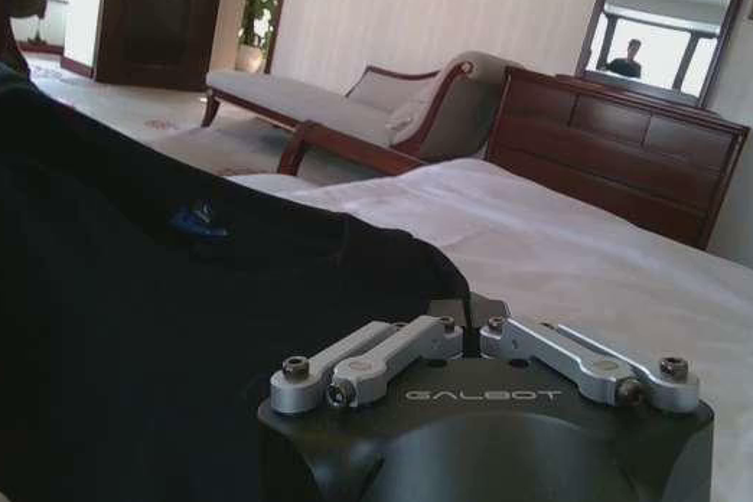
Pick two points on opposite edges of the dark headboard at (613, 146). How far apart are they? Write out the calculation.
Physical size ≈ 111.4 cm
Edges: (501, 106), (726, 188)
Size in pixels = √((726 - 501)² + (188 - 106)²) = 239 px
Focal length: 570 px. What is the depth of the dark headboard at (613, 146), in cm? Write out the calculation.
Depth = focal length × physical size / size in pixels = 570 × 111.4 / 239 = 265.7 cm
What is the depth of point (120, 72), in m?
4.284
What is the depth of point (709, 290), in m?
0.870
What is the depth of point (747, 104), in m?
2.792
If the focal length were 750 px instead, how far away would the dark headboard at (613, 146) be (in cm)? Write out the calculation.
Depth = focal length × physical size / size in pixels = 750 × 111.4 / 239 = 349.6 cm
